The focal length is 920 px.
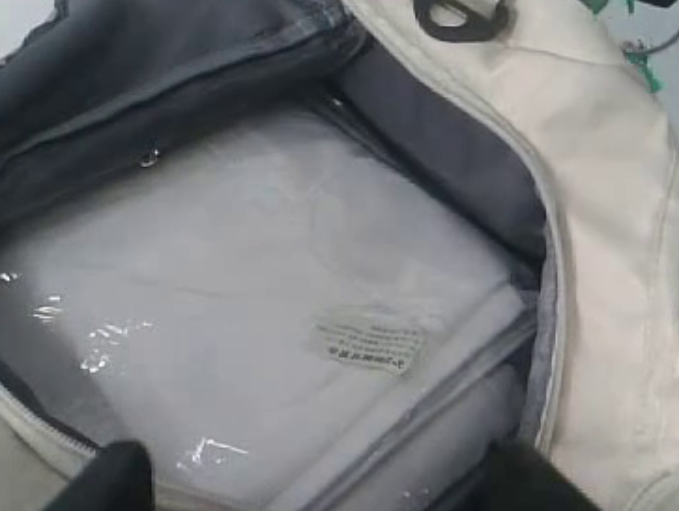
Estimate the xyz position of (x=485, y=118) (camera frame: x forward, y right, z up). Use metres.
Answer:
(0.448, 0.070, 0.066)

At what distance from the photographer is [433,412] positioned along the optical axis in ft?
1.467

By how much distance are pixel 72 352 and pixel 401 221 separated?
0.198 metres

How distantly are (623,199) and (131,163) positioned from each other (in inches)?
9.97

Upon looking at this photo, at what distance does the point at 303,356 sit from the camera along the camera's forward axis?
46.1cm

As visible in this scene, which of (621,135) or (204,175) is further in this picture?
(204,175)

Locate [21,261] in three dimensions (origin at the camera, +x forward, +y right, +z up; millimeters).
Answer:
(483, -168, -3)

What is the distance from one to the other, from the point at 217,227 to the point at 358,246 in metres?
0.079

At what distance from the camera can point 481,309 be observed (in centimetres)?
49.1

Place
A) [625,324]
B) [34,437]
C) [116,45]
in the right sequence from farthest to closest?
1. [116,45]
2. [625,324]
3. [34,437]

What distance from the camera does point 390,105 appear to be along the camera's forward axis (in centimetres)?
56.1

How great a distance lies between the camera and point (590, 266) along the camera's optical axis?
42.2 cm

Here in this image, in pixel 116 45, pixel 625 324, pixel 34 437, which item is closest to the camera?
pixel 34 437

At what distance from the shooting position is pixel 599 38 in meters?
0.433

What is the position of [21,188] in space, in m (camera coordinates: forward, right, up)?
(0.455, -0.159, 0.034)

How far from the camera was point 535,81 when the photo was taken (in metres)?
0.441

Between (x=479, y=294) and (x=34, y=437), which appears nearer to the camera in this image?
(x=34, y=437)

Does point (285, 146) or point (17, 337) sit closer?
point (17, 337)

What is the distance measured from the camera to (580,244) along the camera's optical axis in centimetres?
42.6

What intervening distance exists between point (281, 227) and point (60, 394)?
0.506 feet

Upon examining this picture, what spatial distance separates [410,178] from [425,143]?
0.025 meters

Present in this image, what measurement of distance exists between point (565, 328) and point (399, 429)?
9.0cm

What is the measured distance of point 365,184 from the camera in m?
0.549
